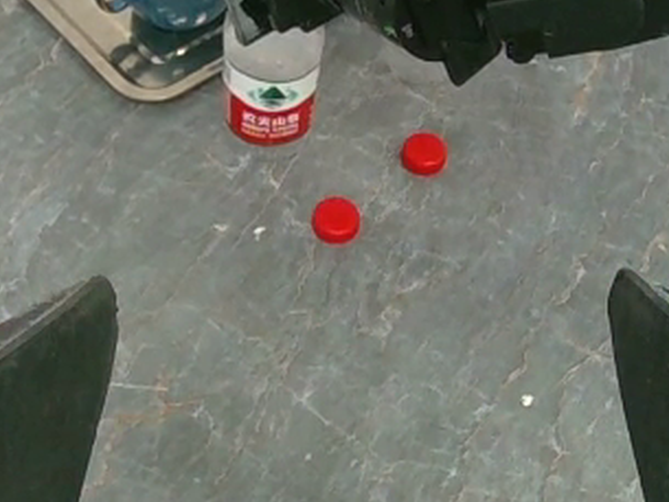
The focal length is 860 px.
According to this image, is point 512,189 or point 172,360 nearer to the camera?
point 172,360

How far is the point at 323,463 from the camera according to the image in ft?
1.64

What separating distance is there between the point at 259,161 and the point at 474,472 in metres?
0.26

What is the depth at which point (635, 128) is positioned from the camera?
0.64 meters

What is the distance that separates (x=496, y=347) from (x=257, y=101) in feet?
0.71

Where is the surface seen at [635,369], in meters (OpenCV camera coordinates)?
(0.048, 0.019, 0.136)

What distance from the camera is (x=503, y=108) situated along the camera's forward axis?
64.7cm

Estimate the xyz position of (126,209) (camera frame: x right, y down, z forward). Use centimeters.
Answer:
(-13.9, -2.9, 58.1)

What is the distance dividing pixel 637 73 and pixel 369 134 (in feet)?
0.76

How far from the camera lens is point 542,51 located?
1.044ft

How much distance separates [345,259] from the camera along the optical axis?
0.57 m

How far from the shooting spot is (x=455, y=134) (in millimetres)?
629

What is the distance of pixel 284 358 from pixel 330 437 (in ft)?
0.18

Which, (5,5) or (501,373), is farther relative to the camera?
(5,5)

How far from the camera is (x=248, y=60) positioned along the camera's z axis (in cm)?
52.6

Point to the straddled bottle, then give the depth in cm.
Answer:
(275,90), 53.9 cm

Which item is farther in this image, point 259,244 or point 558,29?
point 259,244

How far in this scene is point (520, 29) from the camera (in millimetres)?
312
